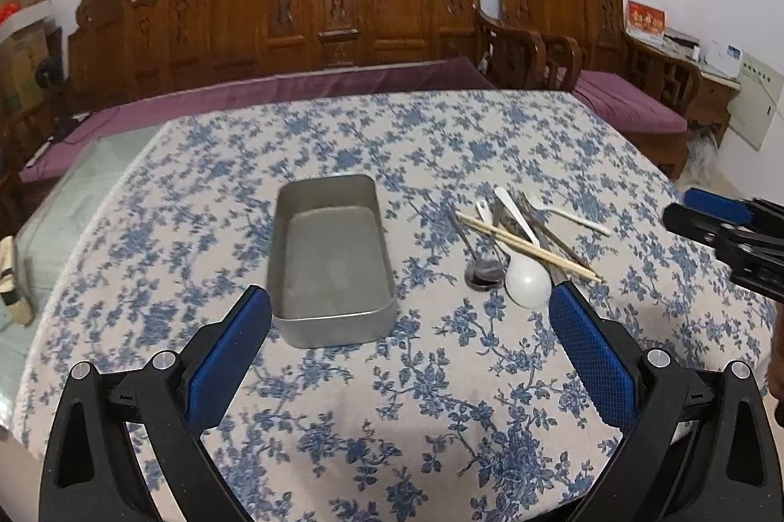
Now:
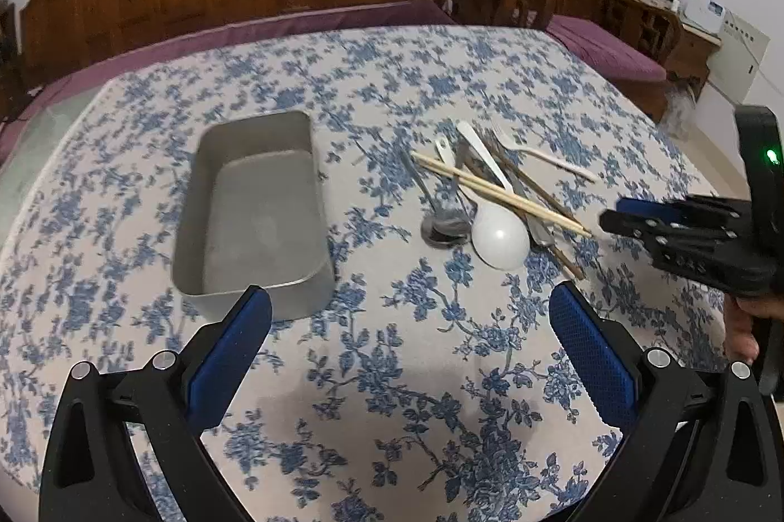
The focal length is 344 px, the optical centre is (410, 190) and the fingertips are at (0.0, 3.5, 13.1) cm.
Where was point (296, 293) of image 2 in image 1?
[363, 322]
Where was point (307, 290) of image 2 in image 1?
[373, 320]
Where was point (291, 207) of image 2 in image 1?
[358, 254]
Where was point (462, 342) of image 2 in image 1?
[495, 363]
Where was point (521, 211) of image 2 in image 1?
[546, 262]
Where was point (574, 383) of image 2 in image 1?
[583, 397]
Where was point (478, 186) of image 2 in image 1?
[511, 241]
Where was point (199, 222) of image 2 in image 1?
[279, 262]
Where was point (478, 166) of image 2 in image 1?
[511, 224]
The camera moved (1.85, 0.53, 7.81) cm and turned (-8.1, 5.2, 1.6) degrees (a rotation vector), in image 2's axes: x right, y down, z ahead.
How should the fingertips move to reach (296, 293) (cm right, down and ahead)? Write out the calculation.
In image 1: (363, 322)
Lens distortion: too large to triangulate
Estimated depth ≈ 21.6 cm
Right of the camera ≈ -7.7 cm
Down from the camera ≈ 7.0 cm
Offset = (right, down, depth) − fingertips = (-7.7, 7.0, 21.6) − (0.0, 3.5, 13.1) = (-7.7, 3.5, 8.5) cm
If I closed now, would that point be between the fingertips? no
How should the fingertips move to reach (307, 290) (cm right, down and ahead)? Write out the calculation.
In image 1: (373, 320)
Lens distortion: too large to triangulate
Estimated depth ≈ 22.1 cm
Right of the camera ≈ -7.0 cm
Down from the camera ≈ 6.9 cm
Offset = (right, down, depth) − fingertips = (-7.0, 6.9, 22.1) − (0.0, 3.5, 13.1) = (-7.0, 3.4, 9.0) cm
If I closed now, would that point be between the fingertips? no
